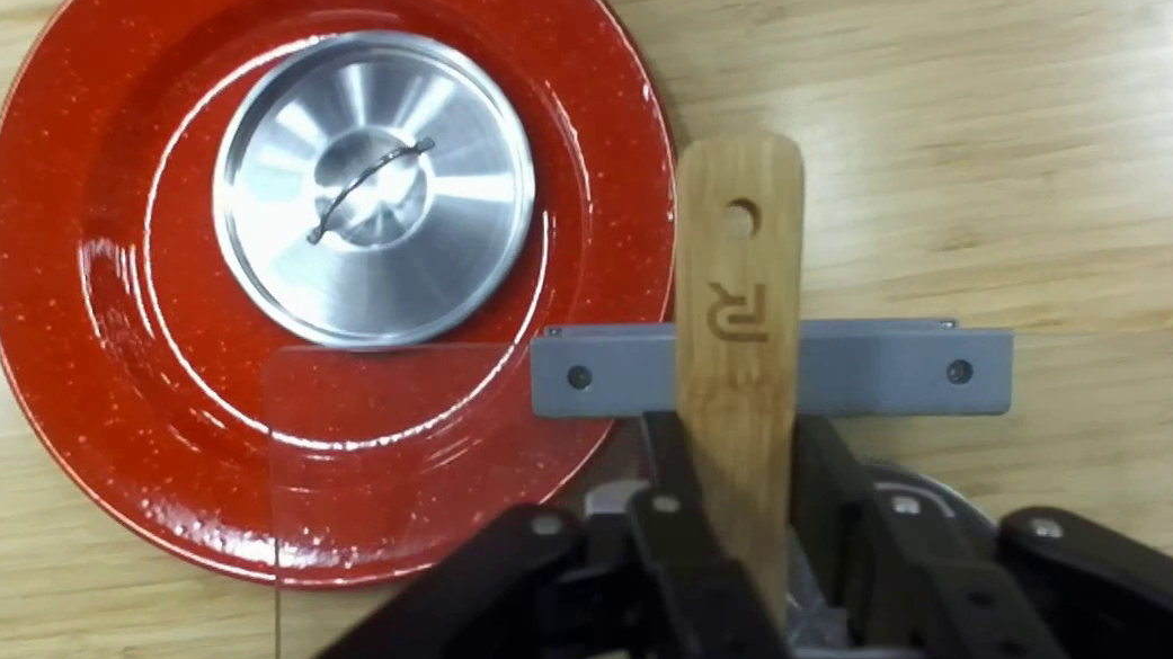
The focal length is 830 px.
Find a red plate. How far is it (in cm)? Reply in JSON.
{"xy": [54, 185], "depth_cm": 30.5}
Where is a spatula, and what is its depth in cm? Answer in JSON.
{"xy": [739, 311], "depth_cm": 15.9}
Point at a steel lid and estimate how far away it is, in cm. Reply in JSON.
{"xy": [374, 258], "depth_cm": 30.5}
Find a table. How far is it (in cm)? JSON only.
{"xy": [1056, 220], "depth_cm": 29.3}
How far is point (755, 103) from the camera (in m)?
0.305
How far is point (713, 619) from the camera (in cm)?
9.2
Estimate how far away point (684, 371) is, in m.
0.163
